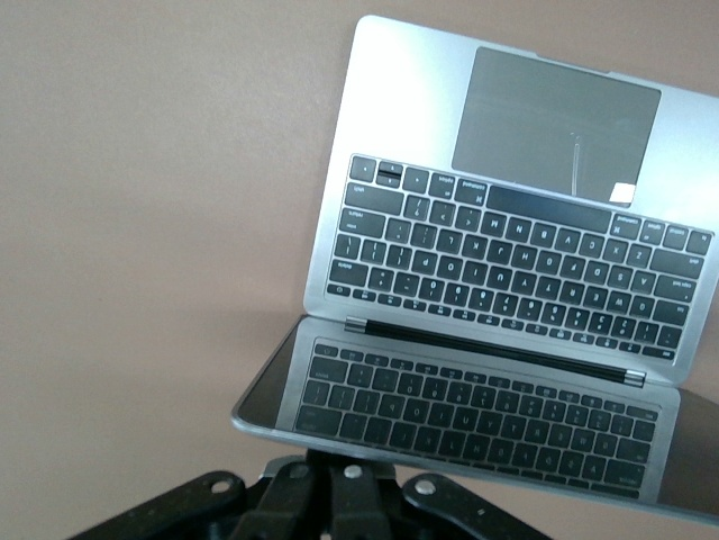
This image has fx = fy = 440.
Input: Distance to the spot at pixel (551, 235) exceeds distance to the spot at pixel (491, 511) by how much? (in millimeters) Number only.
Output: 215
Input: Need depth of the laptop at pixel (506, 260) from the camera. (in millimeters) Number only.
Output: 316
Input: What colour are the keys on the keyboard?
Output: Dark grey or black
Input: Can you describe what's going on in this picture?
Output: An open silver laptop sits on a plain tan surface, seen upside down and slightly tilted, with its keyboard reflected in the glossy screen. Black gripper parts reach in from the bottom edge, close to the edge of the screen.
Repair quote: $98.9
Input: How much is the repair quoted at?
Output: The repair is quoted at $98.9.
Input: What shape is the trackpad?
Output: The trackpad is a rectangle with slightly rounded corners.
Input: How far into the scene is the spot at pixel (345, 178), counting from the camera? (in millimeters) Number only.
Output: 304
